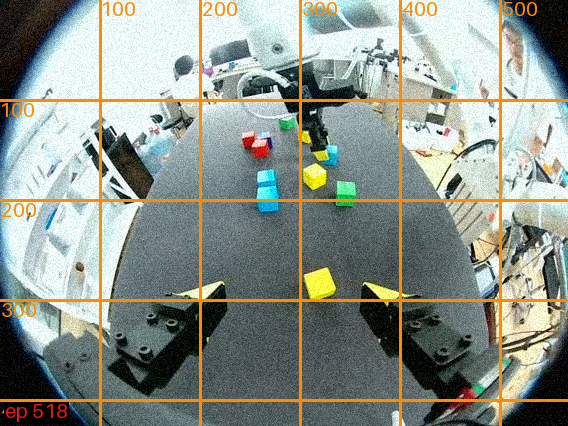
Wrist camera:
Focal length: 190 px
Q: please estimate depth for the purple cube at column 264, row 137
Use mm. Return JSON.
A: {"answer_mm": 402}
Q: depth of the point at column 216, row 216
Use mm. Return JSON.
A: {"answer_mm": 314}
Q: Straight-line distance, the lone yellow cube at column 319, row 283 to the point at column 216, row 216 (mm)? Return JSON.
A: {"answer_mm": 215}
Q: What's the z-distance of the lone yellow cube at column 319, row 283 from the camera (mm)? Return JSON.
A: {"answer_mm": 205}
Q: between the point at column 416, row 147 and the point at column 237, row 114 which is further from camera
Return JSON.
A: {"answer": "point at column 416, row 147"}
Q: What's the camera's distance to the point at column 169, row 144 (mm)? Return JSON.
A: {"answer_mm": 1638}
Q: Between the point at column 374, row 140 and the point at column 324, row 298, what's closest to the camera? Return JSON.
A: {"answer": "point at column 324, row 298"}
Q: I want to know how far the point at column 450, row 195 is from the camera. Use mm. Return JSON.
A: {"answer_mm": 790}
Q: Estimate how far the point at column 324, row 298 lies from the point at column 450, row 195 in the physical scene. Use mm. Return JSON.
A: {"answer_mm": 1066}
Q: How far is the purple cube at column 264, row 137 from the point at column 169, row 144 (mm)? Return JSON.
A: {"answer_mm": 1899}
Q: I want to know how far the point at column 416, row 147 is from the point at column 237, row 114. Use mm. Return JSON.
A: {"answer_mm": 1857}
